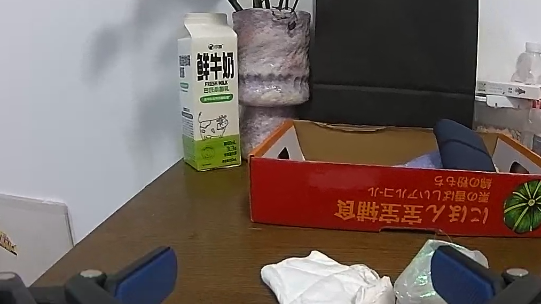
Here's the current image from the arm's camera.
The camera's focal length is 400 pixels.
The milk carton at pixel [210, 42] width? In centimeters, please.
8.7 cm
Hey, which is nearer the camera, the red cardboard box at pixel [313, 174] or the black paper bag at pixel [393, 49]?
the red cardboard box
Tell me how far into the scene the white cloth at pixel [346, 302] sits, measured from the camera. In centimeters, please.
25.3 cm
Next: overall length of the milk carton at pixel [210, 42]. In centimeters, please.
23.6 cm
